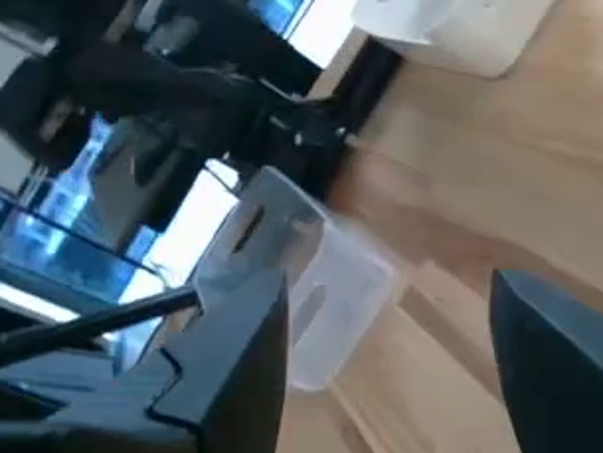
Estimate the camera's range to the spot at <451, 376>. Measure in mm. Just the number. 428
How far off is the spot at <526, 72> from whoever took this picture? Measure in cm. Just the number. 50.4
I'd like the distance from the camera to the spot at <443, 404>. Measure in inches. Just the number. 16.7
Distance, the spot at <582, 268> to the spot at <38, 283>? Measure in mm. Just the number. 3519
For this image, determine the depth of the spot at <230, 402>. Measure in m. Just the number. 0.069
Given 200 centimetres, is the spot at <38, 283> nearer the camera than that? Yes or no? No
